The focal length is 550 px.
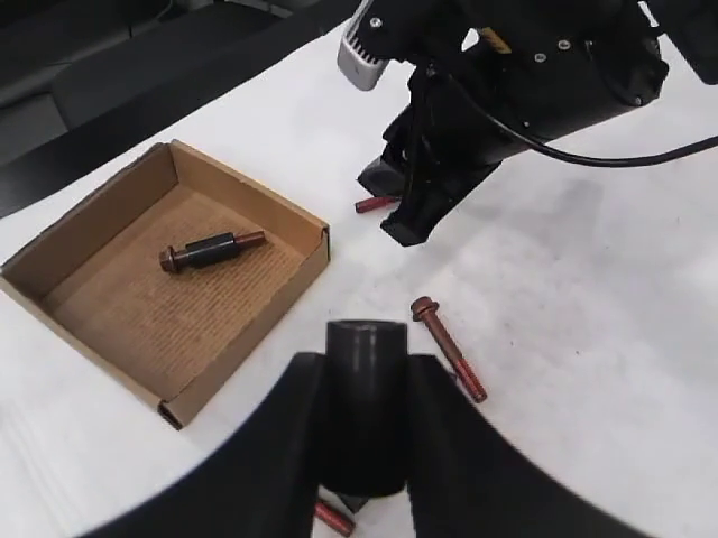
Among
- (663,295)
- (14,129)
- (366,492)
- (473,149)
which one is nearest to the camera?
(366,492)

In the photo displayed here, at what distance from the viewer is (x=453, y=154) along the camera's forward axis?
11.82 inches

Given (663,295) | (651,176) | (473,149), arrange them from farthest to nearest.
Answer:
(651,176), (663,295), (473,149)

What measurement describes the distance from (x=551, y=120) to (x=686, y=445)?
20.6 centimetres

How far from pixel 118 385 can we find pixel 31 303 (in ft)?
0.233

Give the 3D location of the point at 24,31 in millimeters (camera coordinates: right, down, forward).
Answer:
(-1092, -694, 1817)

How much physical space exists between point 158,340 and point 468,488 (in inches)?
12.96

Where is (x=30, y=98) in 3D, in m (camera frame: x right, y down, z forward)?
(-0.957, -0.428, 1.627)

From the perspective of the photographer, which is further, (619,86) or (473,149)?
(473,149)

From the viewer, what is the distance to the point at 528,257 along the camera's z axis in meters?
0.397

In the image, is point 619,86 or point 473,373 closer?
point 619,86

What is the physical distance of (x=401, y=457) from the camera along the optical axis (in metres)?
0.106

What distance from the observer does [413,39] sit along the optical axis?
0.255m

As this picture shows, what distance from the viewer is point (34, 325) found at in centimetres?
37.4

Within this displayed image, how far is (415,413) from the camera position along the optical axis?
0.329 ft

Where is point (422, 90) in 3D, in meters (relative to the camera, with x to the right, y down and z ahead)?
(0.032, -0.080, 0.286)

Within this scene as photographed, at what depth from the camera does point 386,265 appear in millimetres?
396

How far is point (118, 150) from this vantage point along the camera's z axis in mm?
475

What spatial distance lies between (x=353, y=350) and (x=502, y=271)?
0.987ft

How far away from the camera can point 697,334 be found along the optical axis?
0.357m

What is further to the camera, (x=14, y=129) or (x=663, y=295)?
(x=14, y=129)

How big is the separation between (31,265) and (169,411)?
15.1 cm

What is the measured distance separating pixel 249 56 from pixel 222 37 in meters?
0.596
